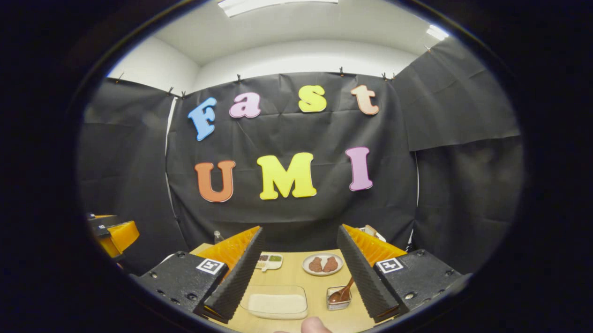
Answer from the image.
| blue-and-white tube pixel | no blue-and-white tube in this image |
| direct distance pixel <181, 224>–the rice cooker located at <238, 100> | no rice cooker visible |
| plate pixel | <323, 264> |
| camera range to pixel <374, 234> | 57cm |
